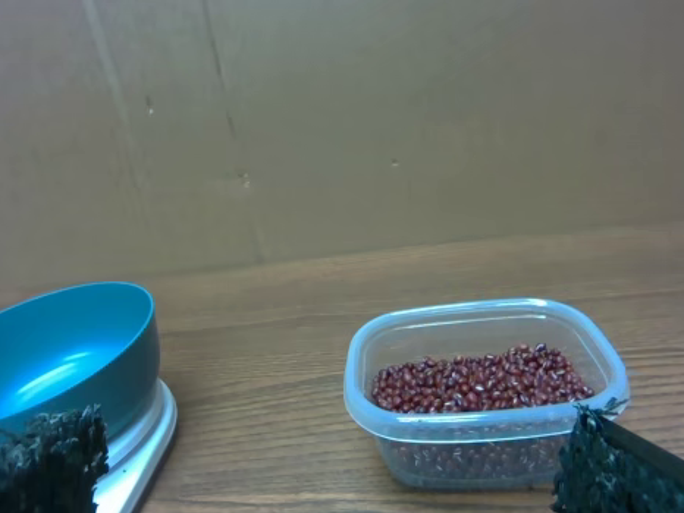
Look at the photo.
Measured at the fingertips, my distance to the bowl at column 60, row 353 is 39.0 centimetres.
